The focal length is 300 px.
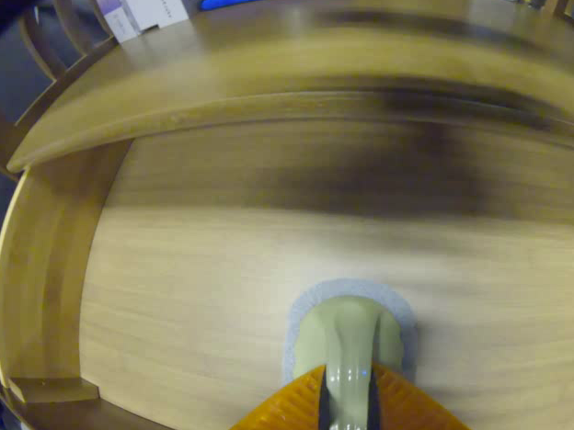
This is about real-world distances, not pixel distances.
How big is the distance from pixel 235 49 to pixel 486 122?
13.6 centimetres

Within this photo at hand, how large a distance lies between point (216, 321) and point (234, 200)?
10.6 centimetres

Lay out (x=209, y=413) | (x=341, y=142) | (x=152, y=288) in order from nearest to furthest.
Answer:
(x=209, y=413) < (x=152, y=288) < (x=341, y=142)

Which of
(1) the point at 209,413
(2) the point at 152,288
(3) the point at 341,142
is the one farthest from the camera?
(3) the point at 341,142

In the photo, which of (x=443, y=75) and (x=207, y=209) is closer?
(x=443, y=75)

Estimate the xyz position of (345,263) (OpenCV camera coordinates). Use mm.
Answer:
(38, 37, 195)

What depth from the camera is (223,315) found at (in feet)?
0.64

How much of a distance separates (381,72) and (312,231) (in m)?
0.13

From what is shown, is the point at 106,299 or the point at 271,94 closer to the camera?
the point at 271,94

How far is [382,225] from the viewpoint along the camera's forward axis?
0.20 metres

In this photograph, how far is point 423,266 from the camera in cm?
18.1

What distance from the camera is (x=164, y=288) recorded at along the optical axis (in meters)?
0.21

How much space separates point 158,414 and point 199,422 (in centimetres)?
3.8

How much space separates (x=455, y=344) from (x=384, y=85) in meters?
0.17

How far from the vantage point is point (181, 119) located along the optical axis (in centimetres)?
12.8

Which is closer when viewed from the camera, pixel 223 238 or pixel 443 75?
pixel 443 75

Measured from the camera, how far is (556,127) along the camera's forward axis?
0.09m

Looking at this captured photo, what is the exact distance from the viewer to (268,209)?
0.23 metres

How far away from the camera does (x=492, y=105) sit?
0.09 m

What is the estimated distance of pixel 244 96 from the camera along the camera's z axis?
119mm

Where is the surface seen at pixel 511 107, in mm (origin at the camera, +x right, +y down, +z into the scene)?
(88, -58, 93)

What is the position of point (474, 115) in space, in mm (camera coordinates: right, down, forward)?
(71, -50, 98)

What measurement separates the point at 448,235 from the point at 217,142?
0.22m
